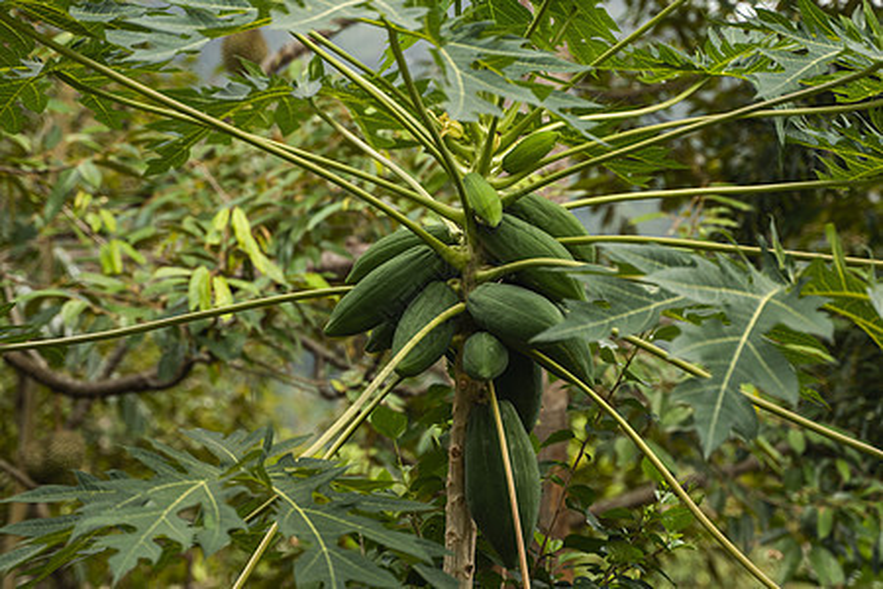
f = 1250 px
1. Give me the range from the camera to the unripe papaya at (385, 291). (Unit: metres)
about 1.824m
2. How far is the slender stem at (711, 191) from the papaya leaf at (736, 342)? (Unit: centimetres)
about 34.2cm
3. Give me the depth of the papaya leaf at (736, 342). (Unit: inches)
about 56.3in
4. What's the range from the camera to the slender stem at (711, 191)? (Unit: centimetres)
about 170.9cm
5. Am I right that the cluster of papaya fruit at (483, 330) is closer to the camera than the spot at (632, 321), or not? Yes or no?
no
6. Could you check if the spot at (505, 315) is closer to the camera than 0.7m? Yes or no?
no
